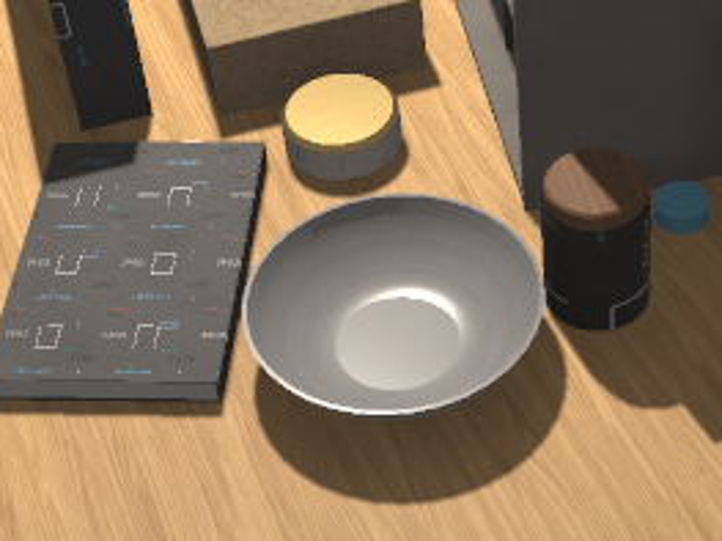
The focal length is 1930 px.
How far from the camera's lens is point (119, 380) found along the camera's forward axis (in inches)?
48.32

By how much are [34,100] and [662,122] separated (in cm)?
48.5

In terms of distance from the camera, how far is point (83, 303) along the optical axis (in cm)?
127.8

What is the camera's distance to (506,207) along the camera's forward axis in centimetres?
133.3

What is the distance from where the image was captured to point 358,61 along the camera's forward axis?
142.5 cm

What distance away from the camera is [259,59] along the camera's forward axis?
139.9cm

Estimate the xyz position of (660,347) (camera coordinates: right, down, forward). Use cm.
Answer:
(19.0, 4.9, 123.1)

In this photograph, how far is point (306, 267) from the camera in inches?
50.21

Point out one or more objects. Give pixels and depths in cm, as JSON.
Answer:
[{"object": "can", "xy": [341, 127], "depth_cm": 135.4}, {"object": "book", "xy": [130, 273], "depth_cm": 129.4}]

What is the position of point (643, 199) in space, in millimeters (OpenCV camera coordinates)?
(173, -44, 1182)

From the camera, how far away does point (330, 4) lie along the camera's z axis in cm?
140.3

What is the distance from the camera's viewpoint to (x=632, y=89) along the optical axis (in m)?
1.265
